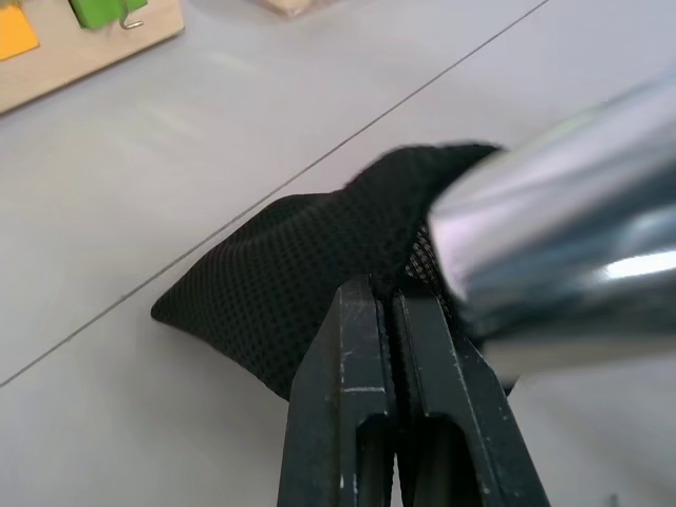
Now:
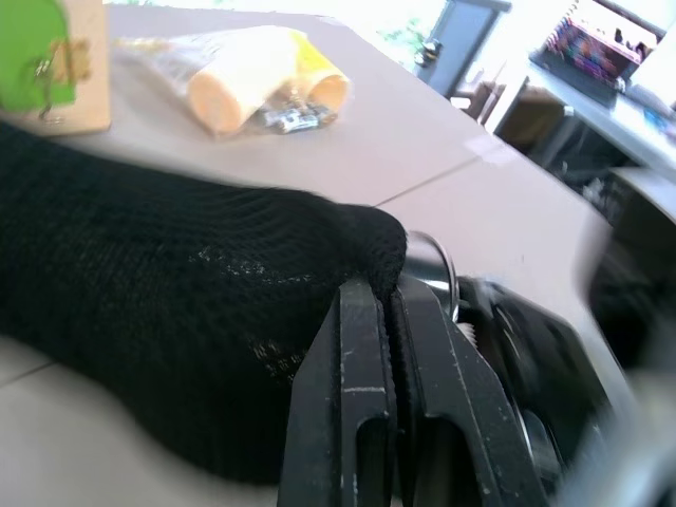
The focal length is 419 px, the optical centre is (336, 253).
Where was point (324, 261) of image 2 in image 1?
moved
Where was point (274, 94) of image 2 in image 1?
out of view
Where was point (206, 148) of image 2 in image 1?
[281, 28]
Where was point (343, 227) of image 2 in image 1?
moved
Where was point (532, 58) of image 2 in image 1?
out of view
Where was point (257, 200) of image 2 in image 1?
moved
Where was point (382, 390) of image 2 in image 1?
on the gripper
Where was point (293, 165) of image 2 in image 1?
[373, 25]
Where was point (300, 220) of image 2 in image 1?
moved
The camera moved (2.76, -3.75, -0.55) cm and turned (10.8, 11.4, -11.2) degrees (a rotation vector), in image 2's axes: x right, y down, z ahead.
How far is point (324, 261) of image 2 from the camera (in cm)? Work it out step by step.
Same point in image 1: it moved, so can't triangulate
Depth by eye ≈ 10.4 cm
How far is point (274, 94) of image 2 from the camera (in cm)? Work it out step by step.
Same point in image 1: out of view, so can't triangulate
Depth by eye ≈ 37.7 cm
